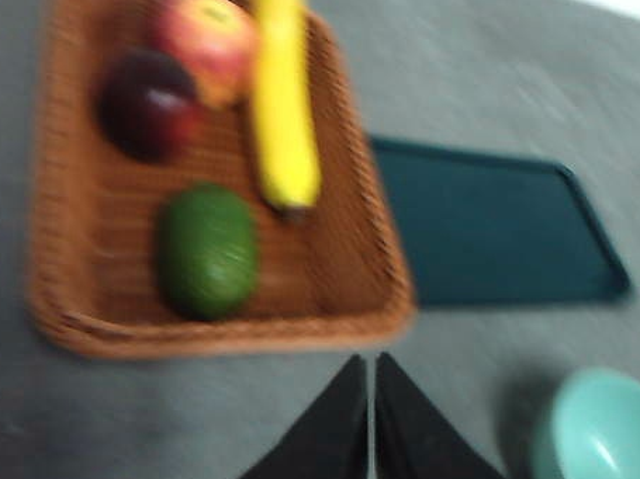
- the yellow banana L/R of the fingertips: Left
- the brown wicker basket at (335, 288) depth (from camera): 39.9 cm
- the brown wicker basket left-right relation to gripper: Left
